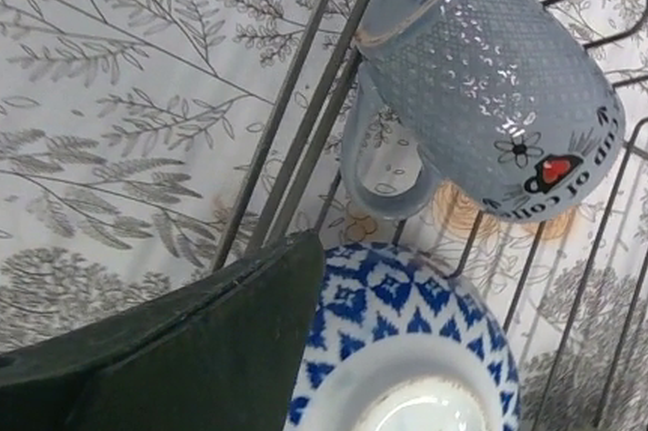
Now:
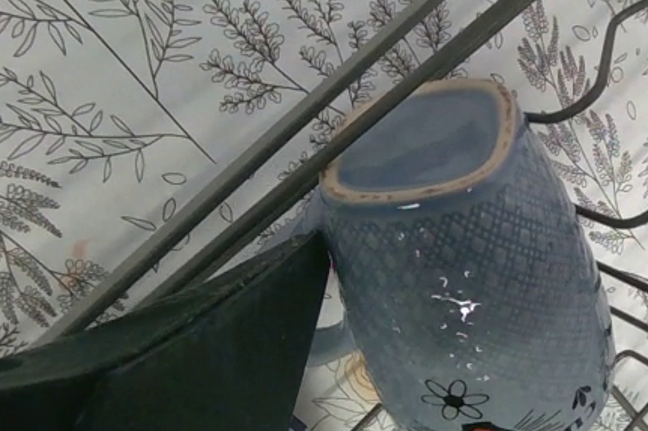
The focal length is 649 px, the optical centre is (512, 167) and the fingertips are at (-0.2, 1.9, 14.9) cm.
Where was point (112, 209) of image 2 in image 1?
[225, 165]
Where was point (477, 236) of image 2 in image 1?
[473, 18]
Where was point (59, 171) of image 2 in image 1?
[178, 152]
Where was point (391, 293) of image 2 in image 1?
[437, 83]
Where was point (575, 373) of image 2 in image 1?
[587, 98]
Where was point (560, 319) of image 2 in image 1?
[555, 60]
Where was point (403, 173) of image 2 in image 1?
[406, 8]
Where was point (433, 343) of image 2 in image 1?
[484, 111]
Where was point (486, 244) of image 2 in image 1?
[482, 21]
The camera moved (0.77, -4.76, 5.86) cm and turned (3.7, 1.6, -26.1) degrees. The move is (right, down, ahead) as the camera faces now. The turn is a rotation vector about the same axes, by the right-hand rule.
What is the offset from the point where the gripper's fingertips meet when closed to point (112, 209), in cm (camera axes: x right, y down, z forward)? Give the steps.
In image 1: (225, 165)
Lens distortion: small
With the camera's turn undone = (225, 165) rotated by (-3.7, -1.6, 26.1) degrees = (226, 74)
Shift in y = 74 - 209 = -135 px
Pixels from centre = 74 - 167 = -93 px
Depth = (focal length × move down - pixels from centre × move ahead) / shift = (649 × (-4.76) - (-93) × 5.86) / (-135) = (-3089.24 - (-544.98)) / (-135) = -2544.26 / (-135) = 18.8 cm
Right of the camera ≈ -11.8 cm
Down from the camera ≈ 1.2 cm
Offset = (right, down, depth) - fingertips = (-11.8, 1.2, 18.8) - (-0.2, 1.9, 14.9) = (-11.6, -0.7, 3.9) cm
Between the fingers? no
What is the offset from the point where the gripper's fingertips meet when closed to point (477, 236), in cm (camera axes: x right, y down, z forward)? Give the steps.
In image 1: (473, 18)
Lens distortion: small
With the camera's turn undone = (473, 18) rotated by (-3.7, -1.6, 26.1) degrees = (515, 54)
Shift in y = 54 - 236 = -182 px
Pixels from centre = 54 - 167 = -113 px
Depth = (focal length × move down - pixels from centre × move ahead) / shift = (649 × (-4.76) - (-113) × 5.86) / (-182) = (-3089.24 - (-662.18)) / (-182) = -2427.06 / (-182) = 13.3 cm
Right of the camera = (x - centre x) × depth / focal length = (477 - 512) × 13.3 / 649 = -0.7 cm
Down from the camera = (y - centre y) × depth / focal length = (236 - 167) × 13.3 / 649 = 1.4 cm
Offset = (right, down, depth) - fingertips = (-0.7, 1.4, 13.3) - (-0.2, 1.9, 14.9) = (-0.5, -0.5, -1.6) cm
Between the fingers? maybe
